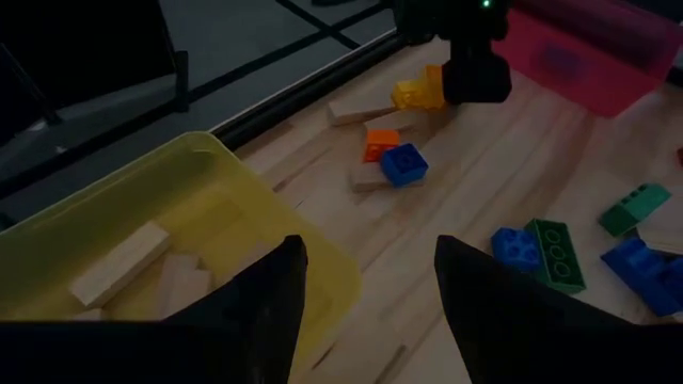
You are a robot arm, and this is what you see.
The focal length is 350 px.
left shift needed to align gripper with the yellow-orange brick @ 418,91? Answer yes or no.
No.
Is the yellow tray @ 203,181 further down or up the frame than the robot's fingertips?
Up.
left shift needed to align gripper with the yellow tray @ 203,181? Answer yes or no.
Yes.
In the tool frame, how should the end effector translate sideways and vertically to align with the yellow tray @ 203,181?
Left: 137 millimetres, down: 39 millimetres.
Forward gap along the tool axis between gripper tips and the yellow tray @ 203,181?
198 millimetres.
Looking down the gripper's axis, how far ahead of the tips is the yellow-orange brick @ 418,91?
316 millimetres.
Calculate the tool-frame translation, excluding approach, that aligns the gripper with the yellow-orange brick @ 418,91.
Right: 75 millimetres, up: 33 millimetres.
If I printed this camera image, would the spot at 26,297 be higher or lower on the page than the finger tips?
Lower.
